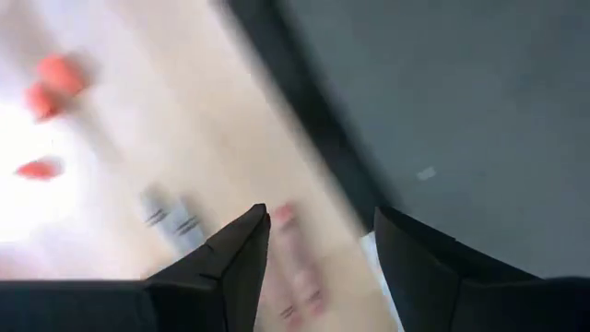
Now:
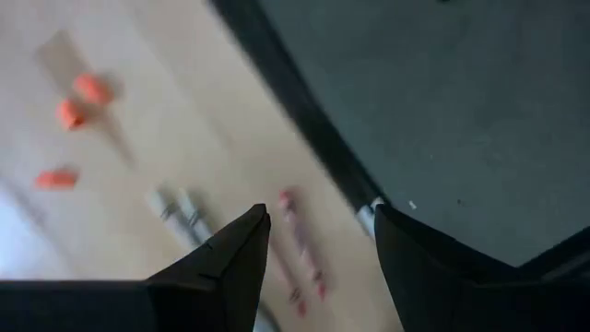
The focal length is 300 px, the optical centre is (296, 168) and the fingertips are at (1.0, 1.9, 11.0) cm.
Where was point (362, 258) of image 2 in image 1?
[363, 280]
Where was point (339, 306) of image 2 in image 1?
[335, 325]
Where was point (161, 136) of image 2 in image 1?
[147, 132]
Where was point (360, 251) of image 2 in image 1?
[361, 273]
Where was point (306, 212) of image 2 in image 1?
[306, 228]
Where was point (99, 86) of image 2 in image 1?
[71, 69]
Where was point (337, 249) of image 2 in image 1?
[337, 270]
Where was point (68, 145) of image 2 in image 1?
[44, 136]
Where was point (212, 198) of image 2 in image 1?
[205, 205]
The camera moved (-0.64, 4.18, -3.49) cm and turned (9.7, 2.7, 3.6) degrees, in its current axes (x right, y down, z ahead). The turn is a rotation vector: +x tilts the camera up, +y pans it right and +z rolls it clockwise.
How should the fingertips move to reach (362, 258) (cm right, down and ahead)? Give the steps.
Same point in image 1: (363, 280)
Lens distortion: small
Corrected for the turn = (363, 280) rotated by (-9.7, -2.7, -3.6) degrees = (362, 336)
Parallax in y = 336 − 258 = 78 px
Pixels from centre = 336 − 168 = 168 px
Depth = (focal length × move down − pixels from centre × move ahead) ÷ parallax = (300 × 4.18 − 168 × (-3.49)) ÷ 78 = (1254 − (-586.32)) ÷ 78 = 1840.32 ÷ 78 = 23.6 cm
Right of the camera = (x − centre x) × depth ÷ focal length = (362 − 296) × 23.6 ÷ 300 = 5.2 cm
Down from the camera = (y − centre y) × depth ÷ focal length = (258 − 168) × 23.6 ÷ 300 = 7.1 cm
From the fingertips = (right, down, depth) − fingertips = (5.2, 7.1, 23.6) − (1.0, 1.9, 11.0) = (4.2, 5.2, 12.6) cm
Between the fingers? no
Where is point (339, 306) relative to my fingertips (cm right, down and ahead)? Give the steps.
Same point in image 1: (335, 325)
Lens distortion: small
Corrected for the turn = (335, 325) rotated by (-9.7, -2.7, -3.6) degrees = (337, 393)
Parallax in y = 393 − 306 = 87 px
Pixels from centre = 393 − 168 = 225 px
Depth = (focal length × move down − pixels from centre × move ahead) ÷ parallax = (300 × 4.18 − 225 × (-3.49)) ÷ 87 = (1254 − (-785.25)) ÷ 87 = 2039.25 ÷ 87 = 23.4 cm
Right of the camera = (x − centre x) × depth ÷ focal length = (339 − 296) × 23.4 ÷ 300 = 3.4 cm
Down from the camera = (y − centre y) × depth ÷ focal length = (306 − 168) × 23.4 ÷ 300 = 10.8 cm
From the fingertips = (right, down, depth) − fingertips = (3.4, 10.8, 23.4) − (1.0, 1.9, 11.0) = (2.4, 8.9, 12.4) cm
Between the fingers? no
